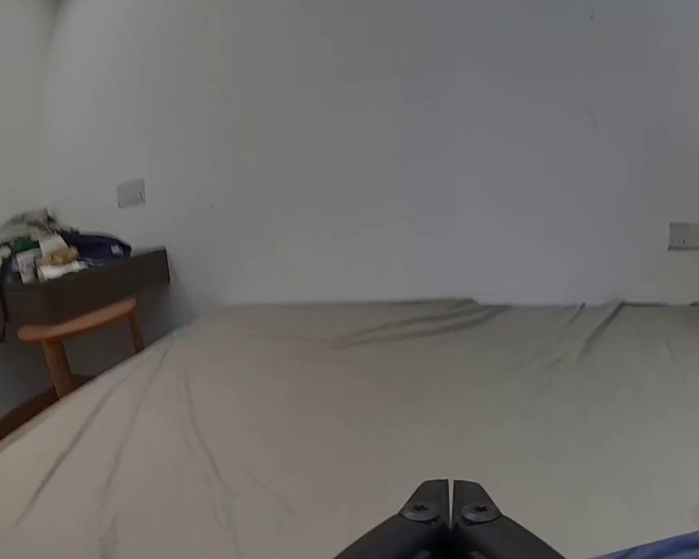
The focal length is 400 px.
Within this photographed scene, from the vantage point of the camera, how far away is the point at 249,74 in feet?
4.442

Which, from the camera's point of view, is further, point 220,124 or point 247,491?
point 220,124

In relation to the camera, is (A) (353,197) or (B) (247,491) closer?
(B) (247,491)

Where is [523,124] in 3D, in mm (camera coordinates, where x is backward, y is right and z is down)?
(-1141, 538, -517)

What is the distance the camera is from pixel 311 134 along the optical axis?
4.378 ft

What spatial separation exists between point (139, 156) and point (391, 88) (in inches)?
42.73

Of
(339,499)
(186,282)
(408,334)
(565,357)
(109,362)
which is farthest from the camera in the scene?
(186,282)

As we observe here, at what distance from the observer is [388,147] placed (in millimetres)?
1275

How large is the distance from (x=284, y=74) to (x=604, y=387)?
138.3 centimetres

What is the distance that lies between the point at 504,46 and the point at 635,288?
0.961 m

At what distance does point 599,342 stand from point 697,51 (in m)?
1.175

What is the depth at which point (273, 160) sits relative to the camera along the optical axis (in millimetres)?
1388

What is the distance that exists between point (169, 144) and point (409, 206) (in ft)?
3.326

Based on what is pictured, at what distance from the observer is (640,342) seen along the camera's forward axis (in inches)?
32.08

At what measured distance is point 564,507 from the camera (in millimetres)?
377

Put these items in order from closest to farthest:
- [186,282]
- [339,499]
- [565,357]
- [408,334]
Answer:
[339,499] → [565,357] → [408,334] → [186,282]

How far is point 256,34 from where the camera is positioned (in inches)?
51.96

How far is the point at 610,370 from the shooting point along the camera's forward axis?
69.5cm

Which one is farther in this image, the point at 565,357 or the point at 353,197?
the point at 353,197

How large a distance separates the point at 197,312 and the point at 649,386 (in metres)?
1.577

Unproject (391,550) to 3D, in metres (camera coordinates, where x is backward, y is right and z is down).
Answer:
(-0.068, 0.005, 0.055)

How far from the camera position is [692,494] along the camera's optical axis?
319mm

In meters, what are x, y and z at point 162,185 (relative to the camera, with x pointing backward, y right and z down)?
(-1.534, -0.784, -0.385)
